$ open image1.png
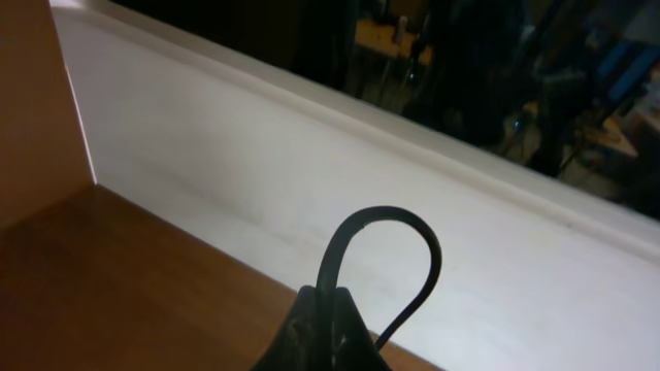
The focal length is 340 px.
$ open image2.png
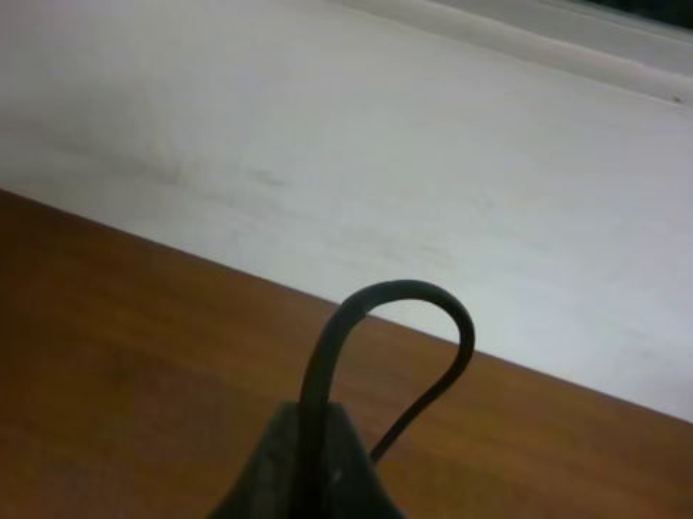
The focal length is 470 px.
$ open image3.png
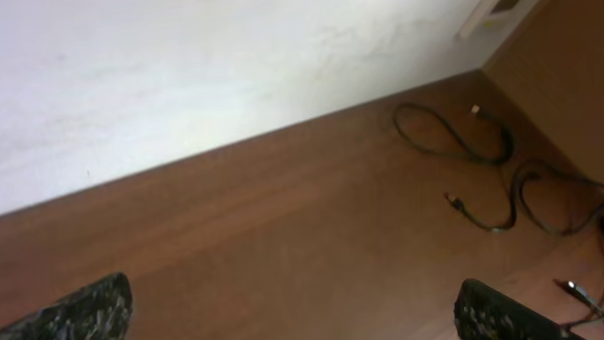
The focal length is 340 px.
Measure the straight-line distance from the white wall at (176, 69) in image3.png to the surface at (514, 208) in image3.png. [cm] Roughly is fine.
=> 65
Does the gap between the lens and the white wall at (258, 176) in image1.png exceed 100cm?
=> no
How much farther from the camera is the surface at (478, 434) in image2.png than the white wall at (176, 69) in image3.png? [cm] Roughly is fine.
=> 15
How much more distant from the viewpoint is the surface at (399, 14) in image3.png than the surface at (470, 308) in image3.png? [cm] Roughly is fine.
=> 43
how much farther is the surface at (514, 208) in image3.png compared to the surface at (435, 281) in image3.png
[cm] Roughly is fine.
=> 12
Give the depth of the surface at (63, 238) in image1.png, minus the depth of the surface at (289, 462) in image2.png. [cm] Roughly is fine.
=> 56
